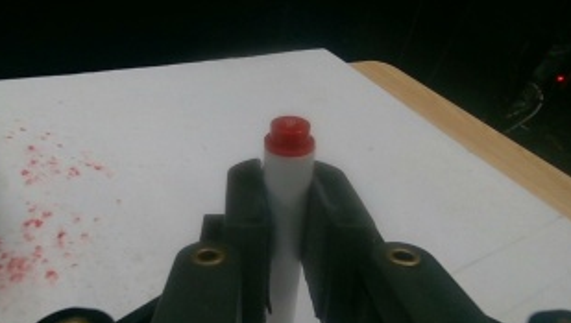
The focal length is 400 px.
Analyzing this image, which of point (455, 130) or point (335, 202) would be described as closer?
point (335, 202)

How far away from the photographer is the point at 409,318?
0.058 meters

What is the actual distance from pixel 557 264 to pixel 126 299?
0.247 metres

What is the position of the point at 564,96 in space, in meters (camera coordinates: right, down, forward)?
(1.062, -0.244, 1.648)

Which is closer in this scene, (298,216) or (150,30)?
(298,216)

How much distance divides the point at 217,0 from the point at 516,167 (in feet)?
2.268

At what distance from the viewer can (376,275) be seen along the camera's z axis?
0.230ft

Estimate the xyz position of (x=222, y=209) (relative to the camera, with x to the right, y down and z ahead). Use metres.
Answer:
(-0.037, 0.028, 0.230)

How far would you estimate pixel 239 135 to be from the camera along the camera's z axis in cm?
29.4

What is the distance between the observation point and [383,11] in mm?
1220

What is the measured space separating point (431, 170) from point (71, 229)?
0.807 ft

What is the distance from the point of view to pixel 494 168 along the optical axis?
0.327 m

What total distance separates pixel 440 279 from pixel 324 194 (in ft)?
0.095

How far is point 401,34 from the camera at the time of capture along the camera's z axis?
1.286 m

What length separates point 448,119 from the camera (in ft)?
1.344

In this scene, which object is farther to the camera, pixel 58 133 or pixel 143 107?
pixel 143 107

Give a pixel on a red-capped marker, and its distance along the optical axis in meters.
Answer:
[285,240], 0.094 meters

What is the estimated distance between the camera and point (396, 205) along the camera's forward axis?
0.266 metres
